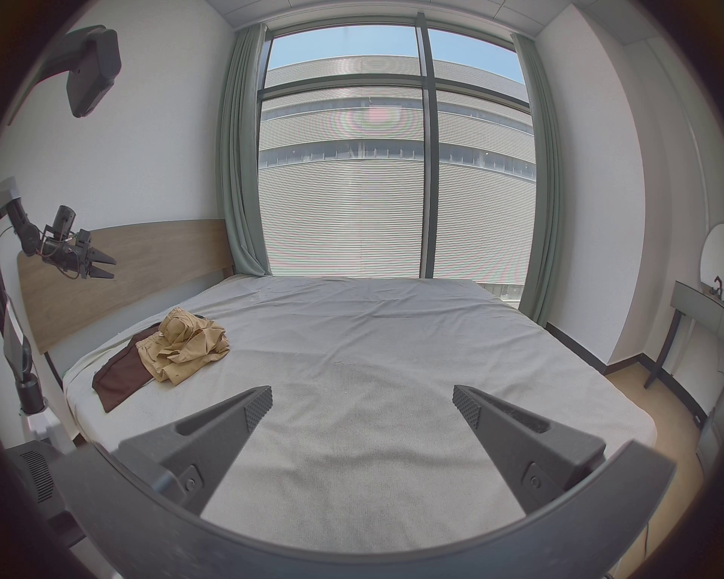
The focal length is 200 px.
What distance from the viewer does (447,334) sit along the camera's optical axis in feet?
2.184

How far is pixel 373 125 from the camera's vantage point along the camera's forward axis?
1.262m

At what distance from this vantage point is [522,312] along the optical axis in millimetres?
1389

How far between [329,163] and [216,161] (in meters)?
0.954

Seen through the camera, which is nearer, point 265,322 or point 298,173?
point 265,322

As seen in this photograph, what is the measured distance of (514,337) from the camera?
61.7cm

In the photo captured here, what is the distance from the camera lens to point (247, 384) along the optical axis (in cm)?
43.0

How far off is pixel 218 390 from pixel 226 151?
1.674 meters

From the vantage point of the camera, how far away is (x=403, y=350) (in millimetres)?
585

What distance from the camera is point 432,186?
1.266 m

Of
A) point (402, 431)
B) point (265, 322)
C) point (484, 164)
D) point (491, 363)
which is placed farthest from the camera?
point (484, 164)

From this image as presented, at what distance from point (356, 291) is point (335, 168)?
39.13 inches

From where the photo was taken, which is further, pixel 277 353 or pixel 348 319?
pixel 348 319

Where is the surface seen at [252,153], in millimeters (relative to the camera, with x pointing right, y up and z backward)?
(-835, 1045, -1182)

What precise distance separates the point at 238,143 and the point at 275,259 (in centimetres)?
100.8

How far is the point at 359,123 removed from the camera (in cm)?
125.9

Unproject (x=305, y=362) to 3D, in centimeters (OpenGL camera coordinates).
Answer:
(-15.9, -20.6, -52.6)

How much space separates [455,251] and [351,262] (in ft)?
2.744

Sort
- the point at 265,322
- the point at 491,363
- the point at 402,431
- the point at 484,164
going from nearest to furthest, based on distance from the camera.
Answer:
1. the point at 402,431
2. the point at 491,363
3. the point at 265,322
4. the point at 484,164

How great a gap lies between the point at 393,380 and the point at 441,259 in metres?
1.220

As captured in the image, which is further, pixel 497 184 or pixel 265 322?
pixel 497 184

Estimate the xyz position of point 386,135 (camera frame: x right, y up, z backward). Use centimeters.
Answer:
(19.6, 122.1, -128.4)

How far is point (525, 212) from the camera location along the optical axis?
50.16 inches
